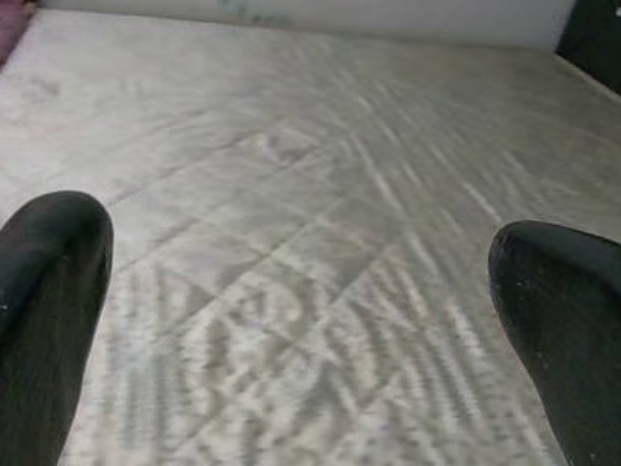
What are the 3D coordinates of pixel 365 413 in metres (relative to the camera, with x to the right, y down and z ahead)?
(0.048, 0.162, 0.566)

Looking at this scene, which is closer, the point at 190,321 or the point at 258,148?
the point at 190,321

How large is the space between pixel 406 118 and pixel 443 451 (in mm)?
674

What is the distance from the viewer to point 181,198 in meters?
0.772

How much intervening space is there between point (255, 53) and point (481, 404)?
0.849 meters

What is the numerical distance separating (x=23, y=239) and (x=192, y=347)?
0.524 metres

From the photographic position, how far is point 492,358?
0.655m

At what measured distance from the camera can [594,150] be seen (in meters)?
1.144

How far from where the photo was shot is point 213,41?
4.015 ft

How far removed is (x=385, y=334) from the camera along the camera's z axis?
0.651m

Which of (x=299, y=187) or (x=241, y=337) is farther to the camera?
(x=299, y=187)

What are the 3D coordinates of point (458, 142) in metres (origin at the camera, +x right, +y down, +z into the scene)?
(0.250, -0.155, 1.054)

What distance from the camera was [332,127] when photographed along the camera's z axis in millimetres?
1006

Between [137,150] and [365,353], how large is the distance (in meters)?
0.437

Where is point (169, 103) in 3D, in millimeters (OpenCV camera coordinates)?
(-229, -210, 970)

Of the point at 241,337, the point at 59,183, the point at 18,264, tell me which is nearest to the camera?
the point at 18,264

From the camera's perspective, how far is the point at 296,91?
109.8cm

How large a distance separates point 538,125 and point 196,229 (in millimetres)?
749

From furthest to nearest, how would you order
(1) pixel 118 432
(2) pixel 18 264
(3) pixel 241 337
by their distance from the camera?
(3) pixel 241 337 > (1) pixel 118 432 > (2) pixel 18 264

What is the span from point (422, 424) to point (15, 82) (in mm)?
790

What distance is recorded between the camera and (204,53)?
45.83 inches

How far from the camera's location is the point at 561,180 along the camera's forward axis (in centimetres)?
101.6

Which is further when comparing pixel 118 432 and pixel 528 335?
pixel 118 432
